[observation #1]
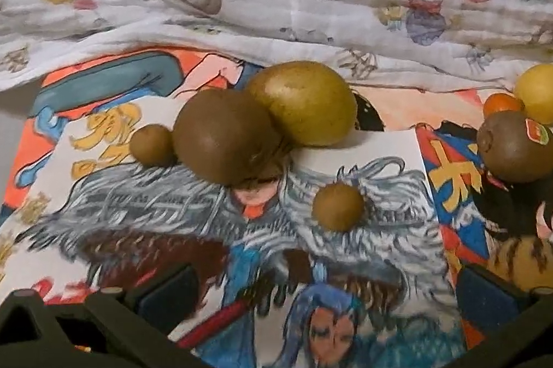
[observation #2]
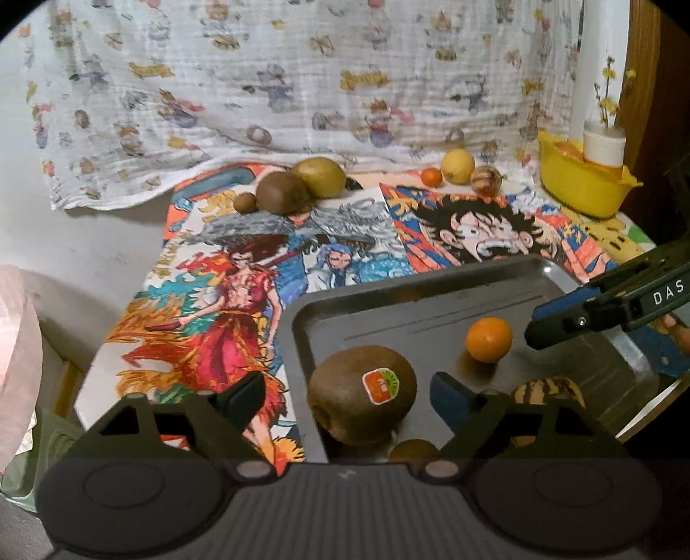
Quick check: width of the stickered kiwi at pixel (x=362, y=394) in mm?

56 millimeters

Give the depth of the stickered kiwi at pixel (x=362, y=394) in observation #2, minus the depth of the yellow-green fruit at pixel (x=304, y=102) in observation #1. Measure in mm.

-87 millimeters

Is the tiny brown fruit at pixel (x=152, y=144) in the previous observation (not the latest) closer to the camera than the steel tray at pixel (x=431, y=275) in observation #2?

yes

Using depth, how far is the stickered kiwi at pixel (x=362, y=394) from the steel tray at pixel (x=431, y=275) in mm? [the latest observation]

159 millimeters

